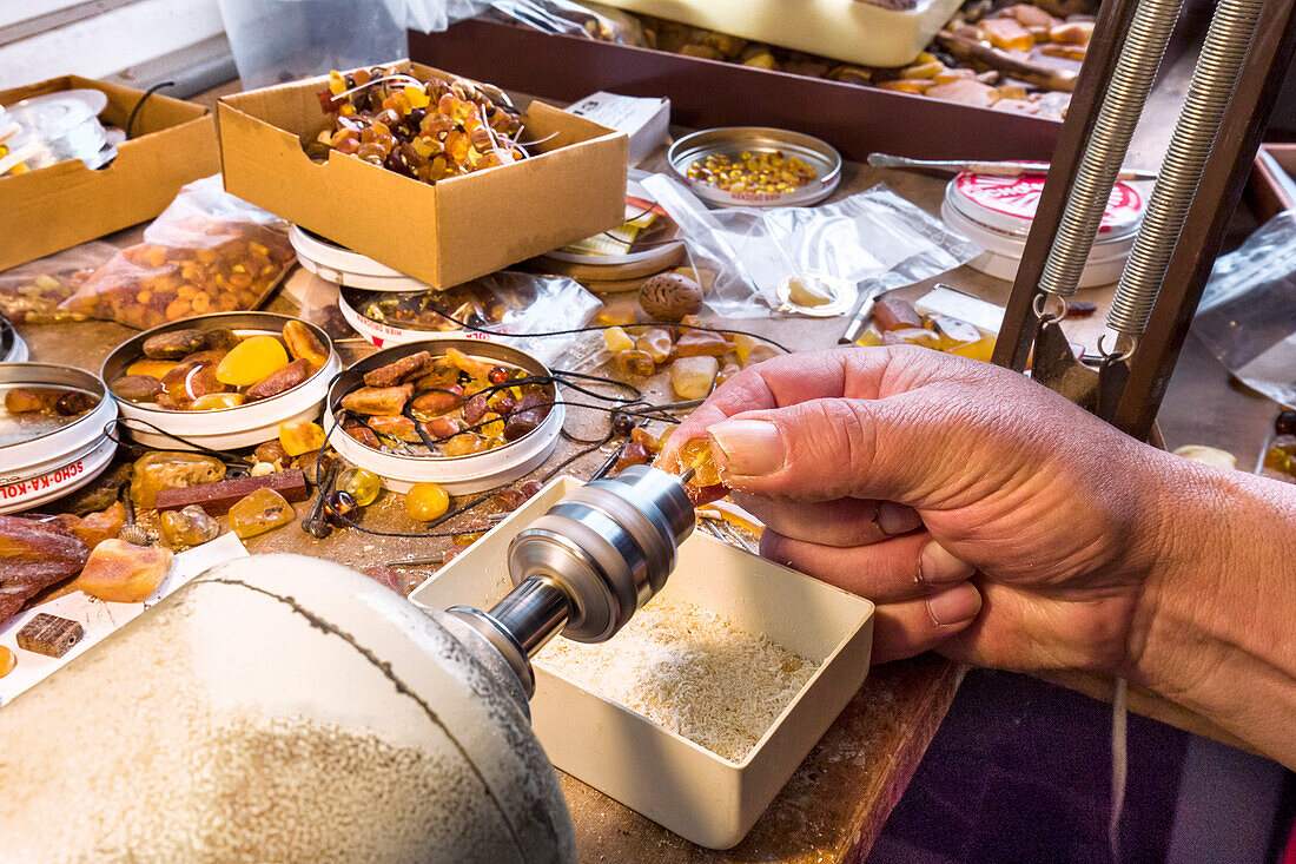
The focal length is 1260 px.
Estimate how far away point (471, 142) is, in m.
0.644
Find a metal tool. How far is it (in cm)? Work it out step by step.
Pixel: (985, 166)
Opposite edges: (868, 162), (1154, 177)
Apparent span = sqrt((1154 - 868)^2 + (177 - 162)^2) = 286 px
Real span ≈ 17.9 cm
Depth = focal length * real span / apparent span = 1260 * 17.9 / 286 = 78.9 cm
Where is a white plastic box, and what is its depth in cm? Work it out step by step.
Pixel: (650, 746)
Opposite edges: (410, 598), (833, 719)
Apparent span = sqrt((833 - 410)^2 + (719 - 598)^2) = 440 px
Real span ≈ 14.7 cm
Depth = focal length * real span / apparent span = 1260 * 14.7 / 440 = 42.1 cm
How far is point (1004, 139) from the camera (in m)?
0.803
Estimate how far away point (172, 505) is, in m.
0.522
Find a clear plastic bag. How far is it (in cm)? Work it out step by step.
Pixel: (808, 244)
Opposite edges: (685, 242), (980, 249)
Apparent span = sqrt((980 - 685)^2 + (249 - 242)^2) = 295 px
Real span ≈ 17.1 cm
Depth = focal length * real span / apparent span = 1260 * 17.1 / 295 = 73.0 cm
